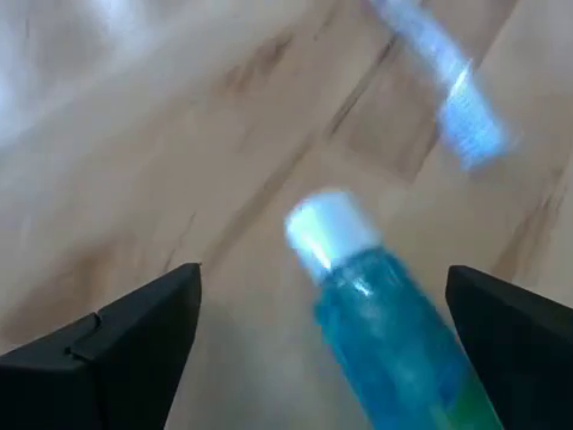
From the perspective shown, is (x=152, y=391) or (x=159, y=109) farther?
(x=159, y=109)

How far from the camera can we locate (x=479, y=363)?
8.9cm

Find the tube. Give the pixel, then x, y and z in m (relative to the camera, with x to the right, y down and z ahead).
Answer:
(442,87), at (0.077, -0.063, 0.190)

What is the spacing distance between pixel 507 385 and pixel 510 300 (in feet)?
0.057

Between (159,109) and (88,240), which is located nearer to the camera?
(88,240)

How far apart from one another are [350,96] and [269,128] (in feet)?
0.147

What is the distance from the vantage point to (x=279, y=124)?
16.3 cm

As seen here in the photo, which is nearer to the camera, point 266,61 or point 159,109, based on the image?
point 159,109

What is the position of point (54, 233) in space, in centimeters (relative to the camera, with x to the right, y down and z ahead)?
(-7.5, 0.6, 12.4)

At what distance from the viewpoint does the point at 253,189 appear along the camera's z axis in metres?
0.143

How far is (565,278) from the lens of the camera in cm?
14.0

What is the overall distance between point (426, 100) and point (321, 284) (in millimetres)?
120

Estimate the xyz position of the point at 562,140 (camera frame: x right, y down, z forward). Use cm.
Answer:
(13.0, -3.5, 18.1)

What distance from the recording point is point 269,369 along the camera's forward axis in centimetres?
11.0

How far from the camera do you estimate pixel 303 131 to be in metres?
0.163

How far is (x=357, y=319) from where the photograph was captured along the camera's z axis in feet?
0.329

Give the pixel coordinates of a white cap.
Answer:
(332, 232)

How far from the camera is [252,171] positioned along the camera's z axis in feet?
0.485
